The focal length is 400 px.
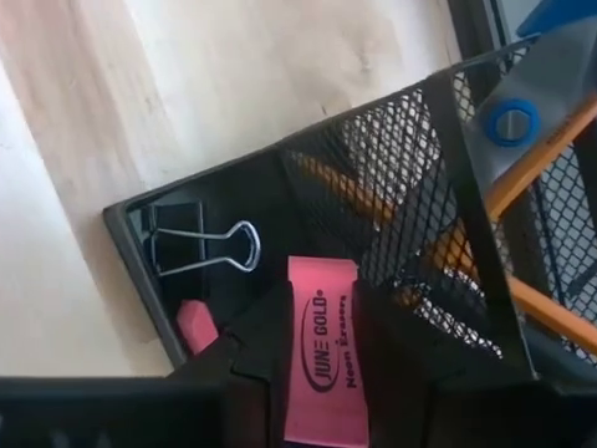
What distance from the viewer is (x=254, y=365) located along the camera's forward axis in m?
0.062

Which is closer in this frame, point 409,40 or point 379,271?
point 379,271

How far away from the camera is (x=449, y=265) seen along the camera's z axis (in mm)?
115

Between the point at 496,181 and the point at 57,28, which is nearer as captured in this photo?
the point at 496,181

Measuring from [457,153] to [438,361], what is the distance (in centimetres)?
3.9

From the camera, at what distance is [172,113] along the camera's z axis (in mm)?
146

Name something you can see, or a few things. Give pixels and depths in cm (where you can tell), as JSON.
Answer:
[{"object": "black clip", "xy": [195, 243], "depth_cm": 12.7}, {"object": "pink eraser", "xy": [322, 336], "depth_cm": 9.5}, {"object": "black mesh organizer", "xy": [430, 213]}]

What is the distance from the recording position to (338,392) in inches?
3.47

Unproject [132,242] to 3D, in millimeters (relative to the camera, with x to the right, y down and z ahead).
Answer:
(-53, 6, 128)

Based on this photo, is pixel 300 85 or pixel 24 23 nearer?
pixel 24 23

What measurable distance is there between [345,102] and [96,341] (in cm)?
14.4

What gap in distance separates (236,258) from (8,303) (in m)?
0.070

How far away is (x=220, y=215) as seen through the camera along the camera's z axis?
12.8 cm

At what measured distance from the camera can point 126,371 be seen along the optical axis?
0.135m

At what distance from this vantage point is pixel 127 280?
0.446 ft

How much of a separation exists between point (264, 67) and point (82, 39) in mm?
69

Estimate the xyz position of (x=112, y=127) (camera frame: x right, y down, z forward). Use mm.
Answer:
(-63, -33, 135)

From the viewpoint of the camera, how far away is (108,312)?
132 mm
